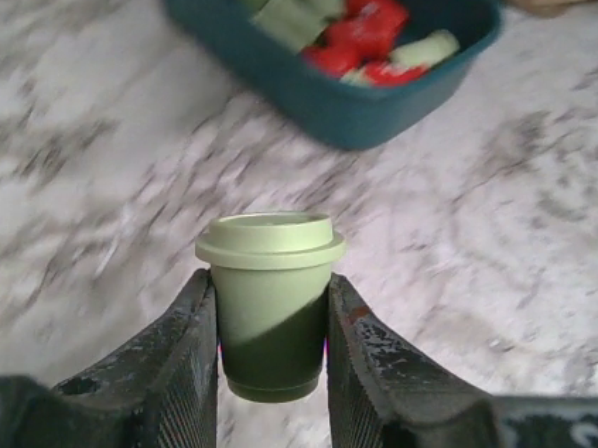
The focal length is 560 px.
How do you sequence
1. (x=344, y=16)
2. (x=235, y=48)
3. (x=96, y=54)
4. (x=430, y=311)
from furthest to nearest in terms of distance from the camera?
(x=344, y=16)
(x=96, y=54)
(x=235, y=48)
(x=430, y=311)

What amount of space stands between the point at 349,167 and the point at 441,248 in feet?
0.253

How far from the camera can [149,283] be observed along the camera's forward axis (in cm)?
29.0

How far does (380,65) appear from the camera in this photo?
1.221 ft

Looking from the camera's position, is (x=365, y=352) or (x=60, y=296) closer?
(x=365, y=352)

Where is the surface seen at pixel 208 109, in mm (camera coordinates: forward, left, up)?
(369, 61, 77)

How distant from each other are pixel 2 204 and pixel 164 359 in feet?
0.863

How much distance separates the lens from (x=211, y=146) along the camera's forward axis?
1.150ft

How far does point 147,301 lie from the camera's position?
28.3cm

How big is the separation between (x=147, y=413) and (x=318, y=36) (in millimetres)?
364

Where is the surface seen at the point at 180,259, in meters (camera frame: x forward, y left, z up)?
(0.300, 0.065, -0.019)

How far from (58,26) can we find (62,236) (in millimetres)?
188

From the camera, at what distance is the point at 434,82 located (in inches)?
12.52

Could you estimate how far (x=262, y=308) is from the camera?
125mm

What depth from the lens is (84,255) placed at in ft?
0.965

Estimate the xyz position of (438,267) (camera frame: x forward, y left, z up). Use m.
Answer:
(0.320, -0.080, -0.025)

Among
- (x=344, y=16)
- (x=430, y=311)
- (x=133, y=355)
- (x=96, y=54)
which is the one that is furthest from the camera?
(x=344, y=16)

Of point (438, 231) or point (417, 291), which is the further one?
point (438, 231)

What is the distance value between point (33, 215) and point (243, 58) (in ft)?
0.531

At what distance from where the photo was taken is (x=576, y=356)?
299mm

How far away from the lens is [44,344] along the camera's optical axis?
0.263 meters

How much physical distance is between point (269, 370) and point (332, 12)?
33.4cm

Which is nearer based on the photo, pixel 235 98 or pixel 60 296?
pixel 60 296
